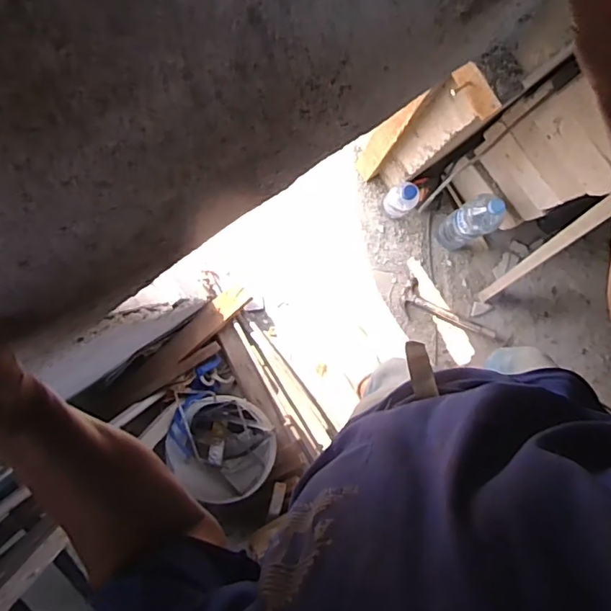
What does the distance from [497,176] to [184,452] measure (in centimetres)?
98.3

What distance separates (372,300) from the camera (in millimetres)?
1369

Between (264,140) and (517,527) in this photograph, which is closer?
(517,527)

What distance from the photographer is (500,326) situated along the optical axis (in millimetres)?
1370

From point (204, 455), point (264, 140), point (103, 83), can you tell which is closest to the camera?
point (103, 83)

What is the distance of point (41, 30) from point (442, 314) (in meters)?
1.32

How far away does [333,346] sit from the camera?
4.532 feet

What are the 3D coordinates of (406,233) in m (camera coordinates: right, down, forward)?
(0.266, -0.192, 1.357)

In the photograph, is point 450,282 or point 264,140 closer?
point 264,140

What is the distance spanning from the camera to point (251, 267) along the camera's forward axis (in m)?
1.37

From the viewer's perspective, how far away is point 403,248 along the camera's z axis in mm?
1357

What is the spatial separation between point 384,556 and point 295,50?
0.26 metres

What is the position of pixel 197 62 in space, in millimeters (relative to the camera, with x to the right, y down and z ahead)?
(-38, -87, 182)

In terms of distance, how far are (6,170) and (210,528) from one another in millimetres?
363

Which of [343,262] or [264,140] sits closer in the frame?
[264,140]

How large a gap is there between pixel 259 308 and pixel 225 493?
48.2 cm

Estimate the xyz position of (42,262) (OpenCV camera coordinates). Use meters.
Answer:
(-0.134, -0.022, 0.262)

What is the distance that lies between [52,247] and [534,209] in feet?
3.41

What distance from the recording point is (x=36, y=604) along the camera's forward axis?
1169 millimetres

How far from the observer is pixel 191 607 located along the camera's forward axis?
327mm

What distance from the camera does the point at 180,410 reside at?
1.19 meters

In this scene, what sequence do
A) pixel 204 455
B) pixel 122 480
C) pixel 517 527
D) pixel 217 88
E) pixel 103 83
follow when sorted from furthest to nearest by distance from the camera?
pixel 204 455
pixel 122 480
pixel 517 527
pixel 217 88
pixel 103 83

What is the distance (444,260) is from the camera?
1.36m
